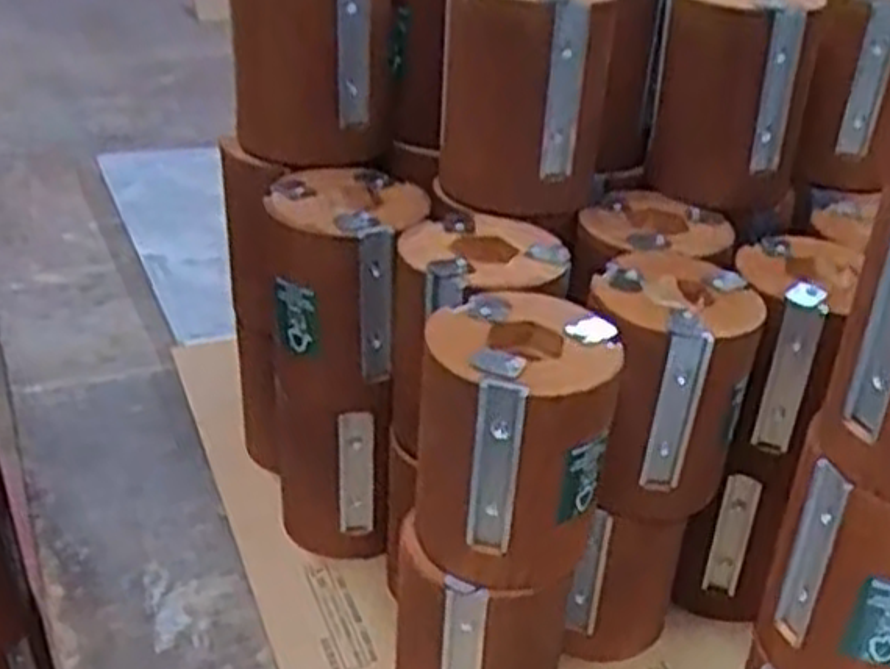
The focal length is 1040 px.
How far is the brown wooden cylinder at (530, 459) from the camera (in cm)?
44.3
